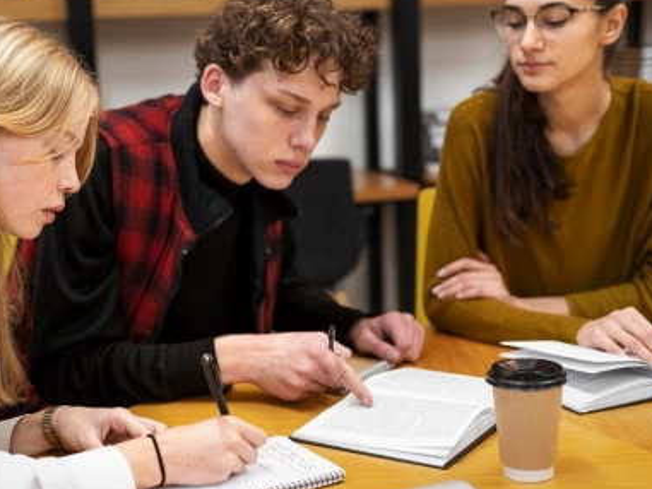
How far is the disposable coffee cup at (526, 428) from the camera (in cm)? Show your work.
Endpoints: (525, 358), (525, 482)
Real span ≈ 13.6 cm
Span in pixels = 482 - 358 = 124 px
Focal length ≈ 1060 px
Depth = focal length * real span / span in pixels = 1060 * 13.6 / 124 = 116.3 cm
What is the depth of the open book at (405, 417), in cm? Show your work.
Endpoints: (291, 436), (491, 389)
Real span ≈ 25.8 cm
Span in pixels = sqrt((491 - 291)^2 + (436 - 389)^2) = 205 px
Depth = focal length * real span / span in pixels = 1060 * 25.8 / 205 = 133.4 cm
